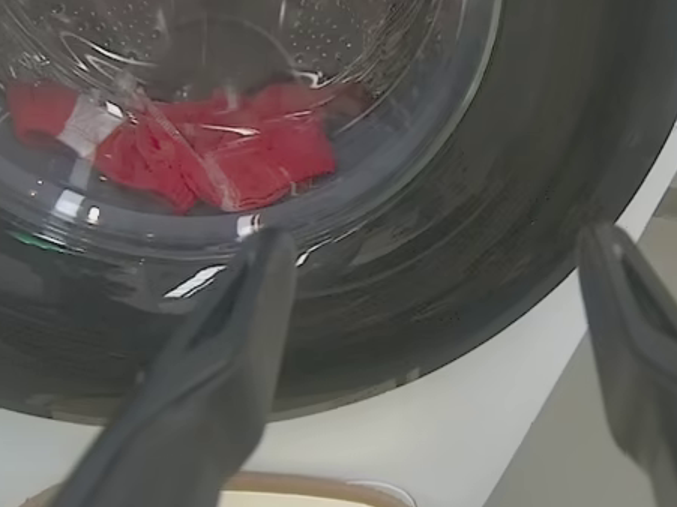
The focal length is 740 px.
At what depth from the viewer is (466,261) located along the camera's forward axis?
0.378 metres

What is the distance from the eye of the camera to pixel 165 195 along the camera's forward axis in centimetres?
43.1

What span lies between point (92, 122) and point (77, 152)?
22mm

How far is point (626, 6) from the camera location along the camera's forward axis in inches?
11.57

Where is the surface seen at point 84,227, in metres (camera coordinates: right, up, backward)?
(-0.132, 0.015, -0.408)

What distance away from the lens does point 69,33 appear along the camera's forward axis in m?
0.411

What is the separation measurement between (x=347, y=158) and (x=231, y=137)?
0.071 meters

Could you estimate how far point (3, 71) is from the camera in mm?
415

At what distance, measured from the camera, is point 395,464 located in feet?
1.770

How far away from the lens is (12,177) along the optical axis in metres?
0.395

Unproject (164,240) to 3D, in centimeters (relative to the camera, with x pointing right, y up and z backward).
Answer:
(-9.4, 0.8, -42.1)

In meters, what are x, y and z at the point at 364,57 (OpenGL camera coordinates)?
(0.014, 0.109, -0.400)

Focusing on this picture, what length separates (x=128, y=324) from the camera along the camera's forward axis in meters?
0.400

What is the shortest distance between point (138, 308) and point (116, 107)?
0.405 ft

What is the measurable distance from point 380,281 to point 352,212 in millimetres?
43

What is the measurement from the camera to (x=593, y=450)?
80.0cm
